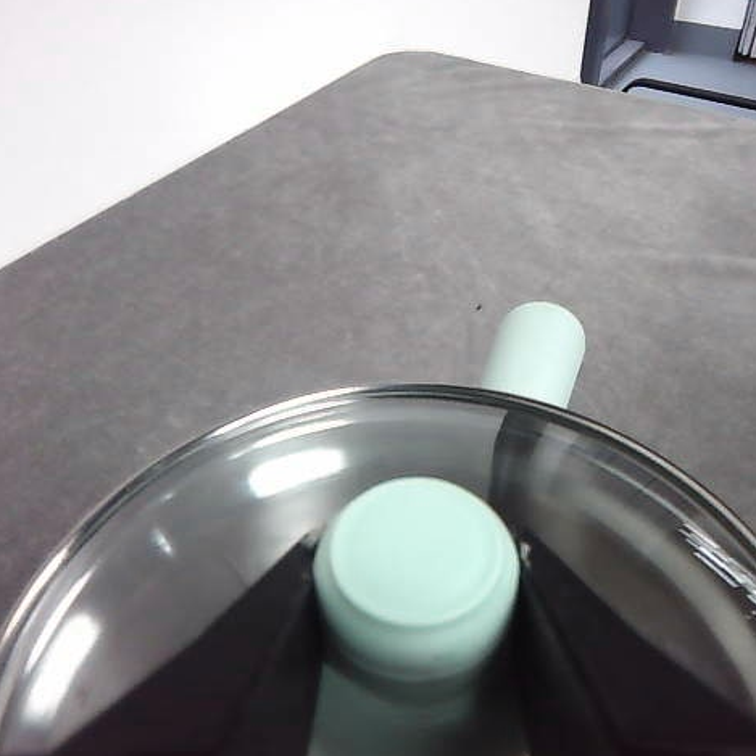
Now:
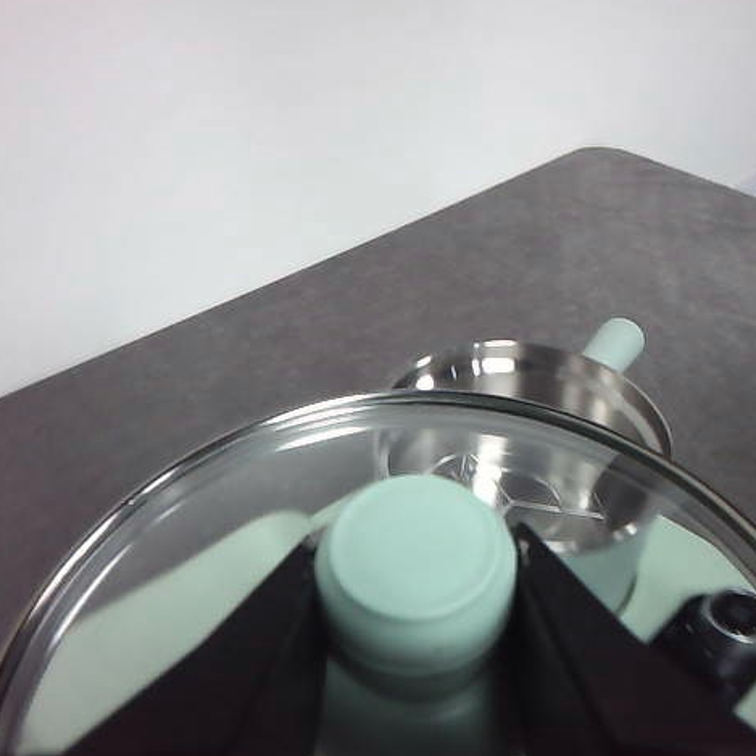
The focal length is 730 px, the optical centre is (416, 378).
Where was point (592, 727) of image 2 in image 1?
on the gripper
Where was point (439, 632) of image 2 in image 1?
moved
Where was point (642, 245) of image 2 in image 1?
[491, 171]
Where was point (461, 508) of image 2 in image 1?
moved
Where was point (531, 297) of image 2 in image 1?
[354, 270]
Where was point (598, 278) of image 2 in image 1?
[445, 225]
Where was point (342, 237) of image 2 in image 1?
[37, 221]
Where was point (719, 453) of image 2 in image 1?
[695, 478]
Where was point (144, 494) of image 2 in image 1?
moved
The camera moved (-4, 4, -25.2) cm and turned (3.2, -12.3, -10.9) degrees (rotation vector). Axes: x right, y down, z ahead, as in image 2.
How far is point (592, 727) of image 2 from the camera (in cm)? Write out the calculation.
In image 1: it moves with the camera, so can't triangulate
Depth ≈ 7.0 cm
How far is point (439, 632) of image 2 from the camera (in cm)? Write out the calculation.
In image 1: it moved, so can't triangulate
Depth ≈ 10.0 cm
